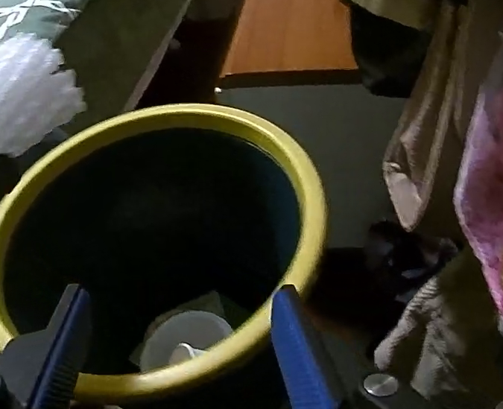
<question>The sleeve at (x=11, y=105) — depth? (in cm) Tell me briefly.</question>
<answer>Around 18.4cm.</answer>
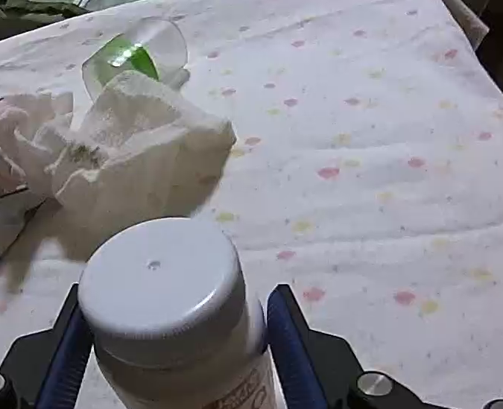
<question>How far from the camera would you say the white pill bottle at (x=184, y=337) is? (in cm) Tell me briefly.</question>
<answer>The camera is 9.1cm from the white pill bottle at (x=184, y=337).</answer>
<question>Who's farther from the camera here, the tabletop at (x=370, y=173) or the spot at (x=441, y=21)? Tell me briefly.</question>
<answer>My answer is the spot at (x=441, y=21).</answer>
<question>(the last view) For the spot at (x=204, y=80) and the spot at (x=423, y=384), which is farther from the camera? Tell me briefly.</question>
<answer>The spot at (x=204, y=80) is further away.</answer>
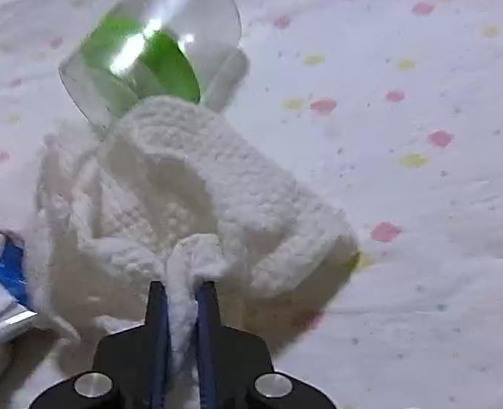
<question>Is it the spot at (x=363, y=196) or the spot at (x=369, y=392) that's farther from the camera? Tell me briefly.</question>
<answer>the spot at (x=363, y=196)</answer>
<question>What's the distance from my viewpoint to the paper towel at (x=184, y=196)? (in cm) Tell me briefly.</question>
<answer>Maybe 13.2cm.</answer>
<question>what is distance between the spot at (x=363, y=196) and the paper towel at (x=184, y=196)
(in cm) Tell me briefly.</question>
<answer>My estimate is 6.2cm.</answer>
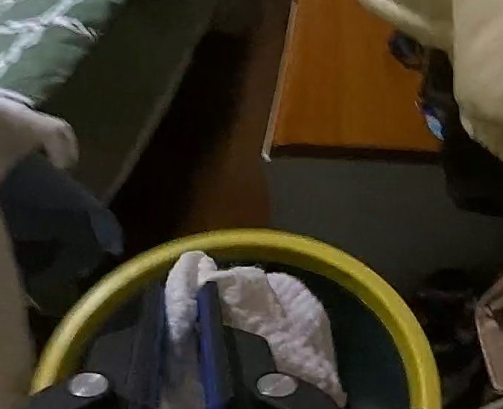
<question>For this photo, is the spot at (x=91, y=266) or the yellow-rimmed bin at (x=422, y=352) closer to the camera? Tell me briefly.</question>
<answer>Pretty sure it's the yellow-rimmed bin at (x=422, y=352).</answer>
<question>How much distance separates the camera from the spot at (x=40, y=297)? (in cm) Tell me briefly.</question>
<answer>The spot at (x=40, y=297) sits about 61.1cm away.</answer>
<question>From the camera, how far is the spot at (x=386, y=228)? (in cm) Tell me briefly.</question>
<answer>Its depth is about 61.4cm.</answer>
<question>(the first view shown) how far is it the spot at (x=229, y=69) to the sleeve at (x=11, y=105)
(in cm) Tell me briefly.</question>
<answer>Approximately 46.6cm.</answer>
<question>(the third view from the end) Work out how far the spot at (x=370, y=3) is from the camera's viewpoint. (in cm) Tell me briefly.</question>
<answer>Depth: 35.1cm.</answer>
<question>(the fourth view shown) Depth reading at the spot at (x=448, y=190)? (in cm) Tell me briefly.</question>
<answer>The camera is 38.1cm from the spot at (x=448, y=190).</answer>
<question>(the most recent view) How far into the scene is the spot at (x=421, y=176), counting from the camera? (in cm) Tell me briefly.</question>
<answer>I'd estimate 54.3cm.</answer>
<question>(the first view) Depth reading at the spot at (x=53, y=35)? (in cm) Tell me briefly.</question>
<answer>I'd estimate 89.1cm.</answer>
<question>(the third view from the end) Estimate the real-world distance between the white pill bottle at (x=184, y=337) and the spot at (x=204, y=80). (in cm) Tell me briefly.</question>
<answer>I get 27.4cm.</answer>
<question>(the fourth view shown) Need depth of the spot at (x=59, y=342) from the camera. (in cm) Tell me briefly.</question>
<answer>It's about 26.0cm away.</answer>
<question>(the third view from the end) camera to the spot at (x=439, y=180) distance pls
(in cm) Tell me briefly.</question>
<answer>I'd say 23.3cm.</answer>
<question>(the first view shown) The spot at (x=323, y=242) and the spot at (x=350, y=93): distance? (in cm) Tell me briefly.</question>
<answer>Around 39.7cm, point to point.</answer>
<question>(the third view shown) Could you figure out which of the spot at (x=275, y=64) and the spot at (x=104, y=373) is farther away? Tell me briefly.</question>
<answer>The spot at (x=275, y=64) is the more distant one.</answer>
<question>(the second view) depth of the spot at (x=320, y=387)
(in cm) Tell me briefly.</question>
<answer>Its depth is about 7.9cm.</answer>
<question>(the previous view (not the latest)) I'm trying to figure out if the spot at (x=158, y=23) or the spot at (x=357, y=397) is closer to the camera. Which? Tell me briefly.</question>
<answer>The closer one is the spot at (x=357, y=397).</answer>
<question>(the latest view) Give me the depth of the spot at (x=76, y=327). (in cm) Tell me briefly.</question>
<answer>26.9cm.</answer>
